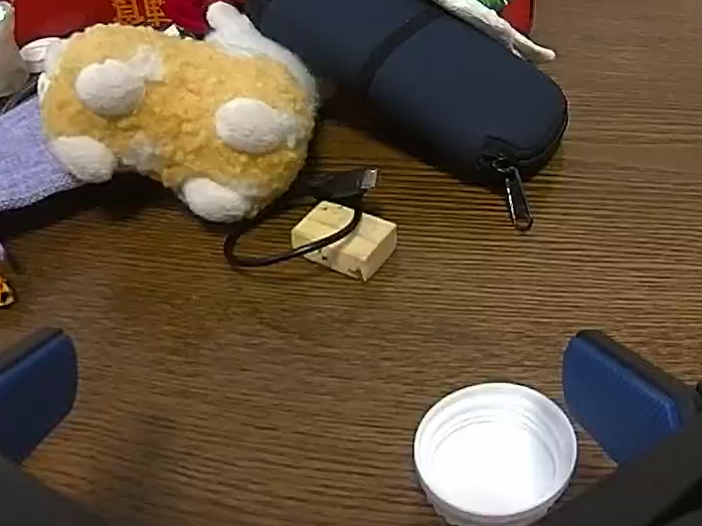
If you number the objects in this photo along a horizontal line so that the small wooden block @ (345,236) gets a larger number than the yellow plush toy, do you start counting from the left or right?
Left.
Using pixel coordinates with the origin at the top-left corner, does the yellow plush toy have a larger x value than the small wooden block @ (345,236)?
No.
